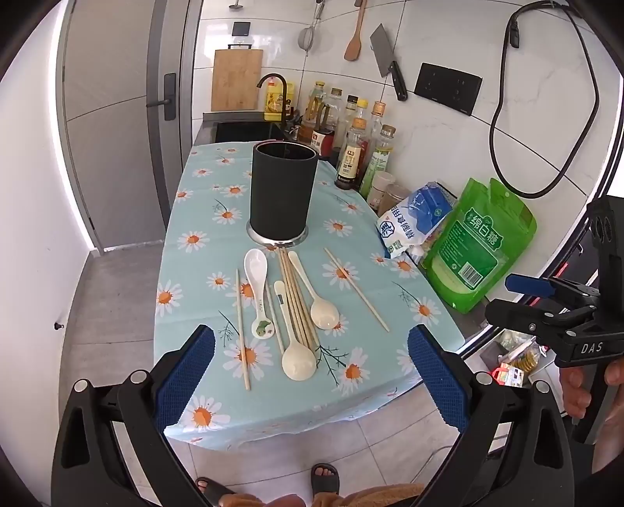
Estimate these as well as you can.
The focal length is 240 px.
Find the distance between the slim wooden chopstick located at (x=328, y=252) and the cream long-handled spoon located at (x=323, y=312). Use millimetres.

139 mm.

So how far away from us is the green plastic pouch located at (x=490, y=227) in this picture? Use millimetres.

316 mm.

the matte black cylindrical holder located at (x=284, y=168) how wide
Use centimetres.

10.0 cm.

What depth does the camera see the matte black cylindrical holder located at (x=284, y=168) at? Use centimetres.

33.3 cm.

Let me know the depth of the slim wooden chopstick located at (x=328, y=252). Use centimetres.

43.9 cm.

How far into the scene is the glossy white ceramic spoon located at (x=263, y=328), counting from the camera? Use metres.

0.306 m.

